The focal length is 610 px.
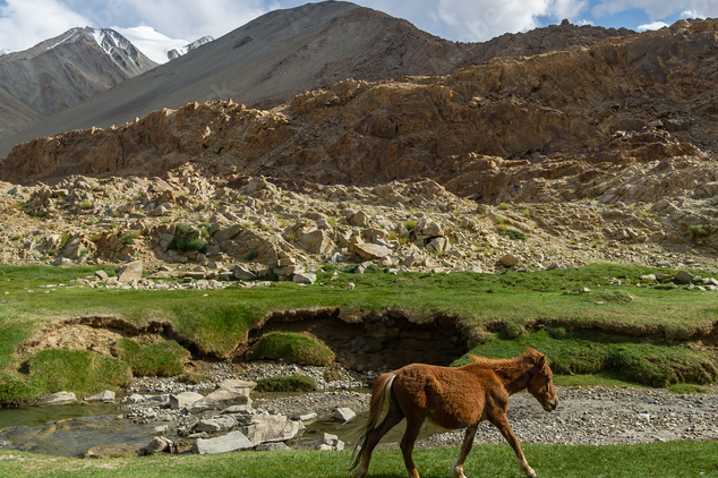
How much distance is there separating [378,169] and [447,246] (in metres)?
42.0

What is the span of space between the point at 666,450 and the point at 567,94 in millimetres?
72612

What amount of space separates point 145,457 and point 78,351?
327 inches

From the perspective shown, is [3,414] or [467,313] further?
[467,313]

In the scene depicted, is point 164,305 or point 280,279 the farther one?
point 280,279

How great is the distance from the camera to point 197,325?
21934 mm

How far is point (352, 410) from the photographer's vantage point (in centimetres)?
1717

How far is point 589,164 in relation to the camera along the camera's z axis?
6153cm

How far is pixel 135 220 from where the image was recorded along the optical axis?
38.4 metres

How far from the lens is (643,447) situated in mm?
11158

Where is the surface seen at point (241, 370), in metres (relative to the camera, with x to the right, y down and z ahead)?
(-3.81, 4.32, 20.96)

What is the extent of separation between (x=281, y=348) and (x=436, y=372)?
1341 cm

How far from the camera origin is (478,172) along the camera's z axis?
66923mm

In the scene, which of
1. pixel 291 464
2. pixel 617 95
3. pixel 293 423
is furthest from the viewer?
pixel 617 95

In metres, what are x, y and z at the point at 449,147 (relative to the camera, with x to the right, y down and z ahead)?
(11.51, -11.61, 75.49)

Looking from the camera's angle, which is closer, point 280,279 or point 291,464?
point 291,464

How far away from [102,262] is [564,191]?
40172mm

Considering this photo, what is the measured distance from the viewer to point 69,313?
70.6ft

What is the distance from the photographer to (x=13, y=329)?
64.9ft

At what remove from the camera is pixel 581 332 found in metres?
19.3

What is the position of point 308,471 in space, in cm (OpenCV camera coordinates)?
(-77, 372, 1019)

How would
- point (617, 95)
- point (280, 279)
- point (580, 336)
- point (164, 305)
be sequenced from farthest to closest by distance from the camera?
1. point (617, 95)
2. point (280, 279)
3. point (164, 305)
4. point (580, 336)

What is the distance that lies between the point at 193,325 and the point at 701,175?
44.9 meters
